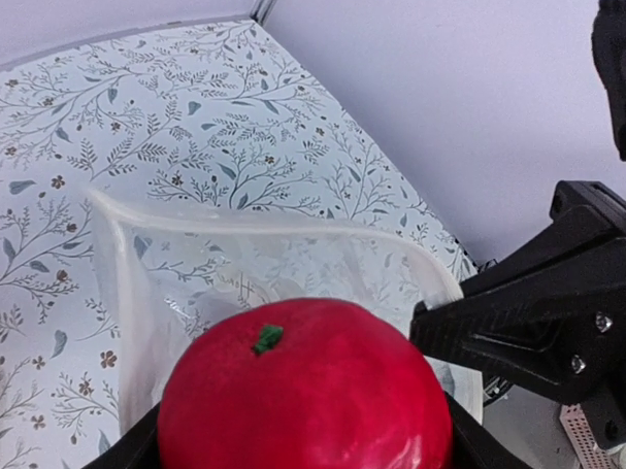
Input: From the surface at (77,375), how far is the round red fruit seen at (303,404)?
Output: 29.8 cm
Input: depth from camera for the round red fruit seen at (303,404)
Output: 5.9 cm
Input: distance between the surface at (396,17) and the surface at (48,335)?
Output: 67.9 cm
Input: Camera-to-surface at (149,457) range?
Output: 6.3 cm
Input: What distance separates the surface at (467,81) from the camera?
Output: 51.5 cm
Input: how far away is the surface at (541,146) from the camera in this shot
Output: 48.2 cm
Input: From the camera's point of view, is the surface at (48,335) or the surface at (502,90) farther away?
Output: the surface at (502,90)
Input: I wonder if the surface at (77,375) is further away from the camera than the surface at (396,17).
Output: no
